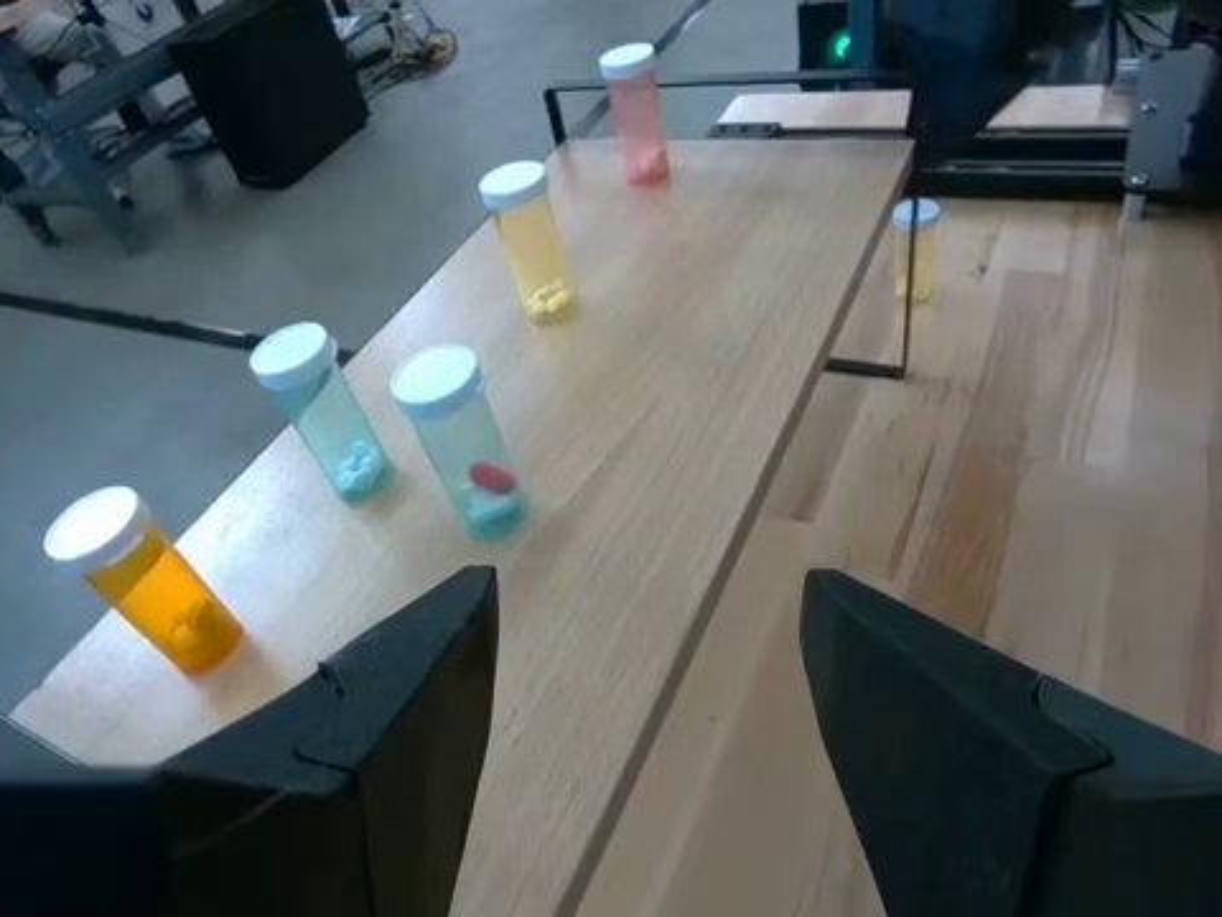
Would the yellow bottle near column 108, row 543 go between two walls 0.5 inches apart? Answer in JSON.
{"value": false}
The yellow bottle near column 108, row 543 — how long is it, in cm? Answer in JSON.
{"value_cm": 6.4}
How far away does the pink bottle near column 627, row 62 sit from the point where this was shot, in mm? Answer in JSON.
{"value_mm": 384}
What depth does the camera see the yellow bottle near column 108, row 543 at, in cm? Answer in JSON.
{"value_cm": 21.8}
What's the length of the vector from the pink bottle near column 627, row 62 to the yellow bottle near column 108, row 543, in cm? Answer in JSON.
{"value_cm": 30.5}
